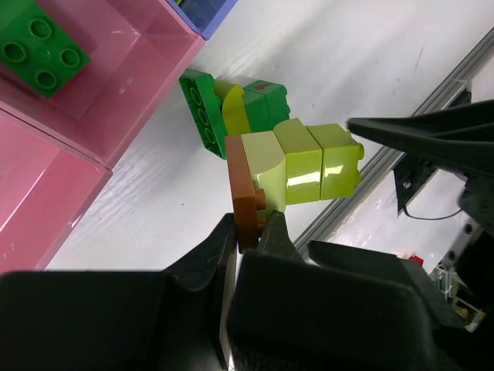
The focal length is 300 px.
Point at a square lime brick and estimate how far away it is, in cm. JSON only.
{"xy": [265, 154], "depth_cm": 14.9}
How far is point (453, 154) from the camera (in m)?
0.121
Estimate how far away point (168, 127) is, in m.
0.224
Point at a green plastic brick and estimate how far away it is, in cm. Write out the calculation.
Location: (38, 50)
Opposite edges: (9, 67), (53, 22)
Apparent size = √((53 - 9)² + (67 - 22)²) = 63 px
Real size ≈ 3.0 cm
Depth = focal length · real size / apparent size = 300 · 3.0 / 63 = 14.3 cm
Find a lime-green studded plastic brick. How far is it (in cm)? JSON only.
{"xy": [342, 152], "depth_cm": 15.2}
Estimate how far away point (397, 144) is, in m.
0.135
